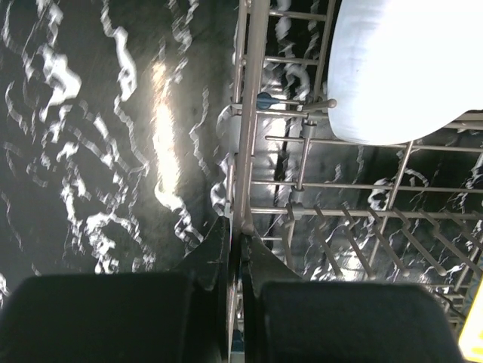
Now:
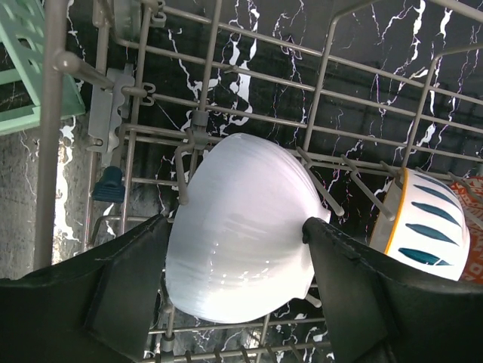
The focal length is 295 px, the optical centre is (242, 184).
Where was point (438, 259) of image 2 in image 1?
out of view
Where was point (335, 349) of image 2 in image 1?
on the gripper
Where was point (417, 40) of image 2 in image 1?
out of view
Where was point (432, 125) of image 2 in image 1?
out of view
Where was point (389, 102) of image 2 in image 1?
out of view
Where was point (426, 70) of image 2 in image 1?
out of view
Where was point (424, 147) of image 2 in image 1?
out of view
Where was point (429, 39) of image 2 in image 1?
out of view
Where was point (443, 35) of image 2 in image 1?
out of view
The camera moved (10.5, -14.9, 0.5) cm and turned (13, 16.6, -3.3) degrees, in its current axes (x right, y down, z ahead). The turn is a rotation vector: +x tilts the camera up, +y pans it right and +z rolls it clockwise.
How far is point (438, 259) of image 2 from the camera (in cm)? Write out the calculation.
Match in image 1: out of view, so can't triangulate
Depth ≈ 17.9 cm
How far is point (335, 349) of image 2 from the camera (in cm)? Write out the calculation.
Match in image 1: it moves with the camera, so can't triangulate
Depth ≈ 10.7 cm
